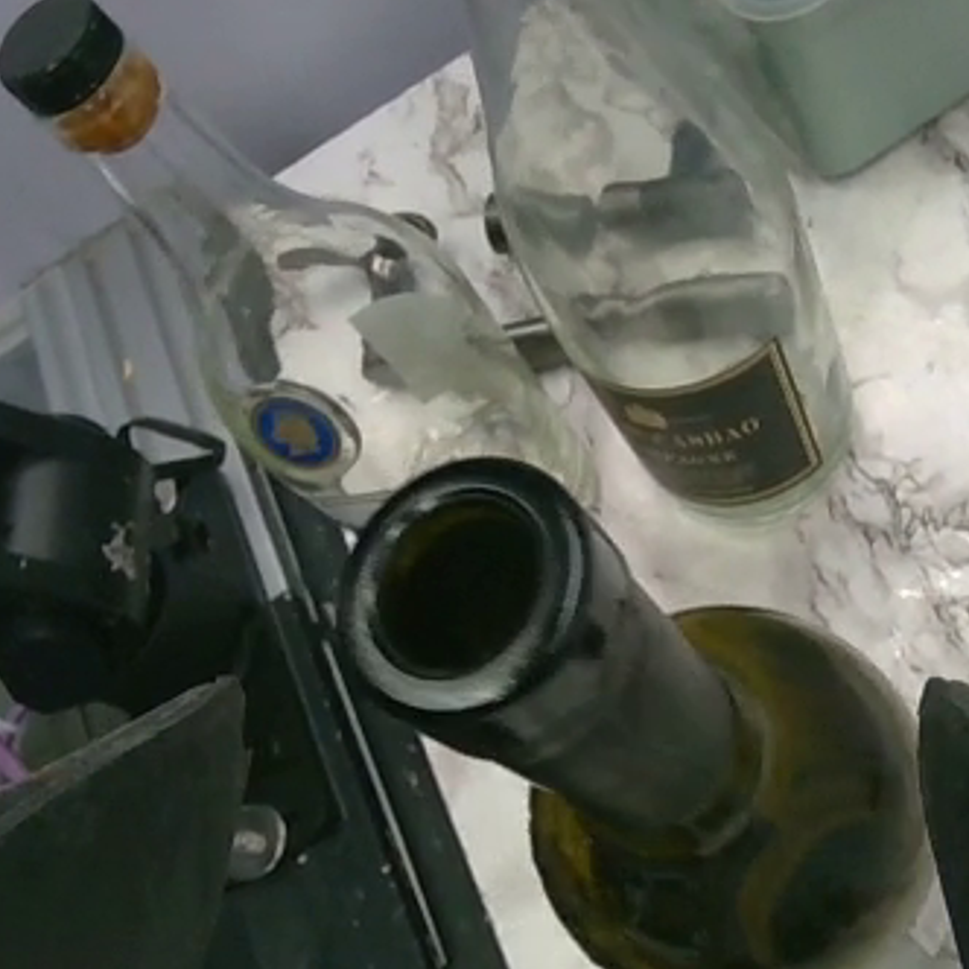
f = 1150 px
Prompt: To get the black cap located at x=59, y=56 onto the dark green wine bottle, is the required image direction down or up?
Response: down

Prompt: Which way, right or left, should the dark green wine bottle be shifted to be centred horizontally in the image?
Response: left

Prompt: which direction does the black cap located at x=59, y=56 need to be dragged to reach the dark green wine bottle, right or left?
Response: right

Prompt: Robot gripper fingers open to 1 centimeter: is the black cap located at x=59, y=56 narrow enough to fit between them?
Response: no

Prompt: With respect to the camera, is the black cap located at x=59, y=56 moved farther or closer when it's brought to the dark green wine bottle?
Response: closer

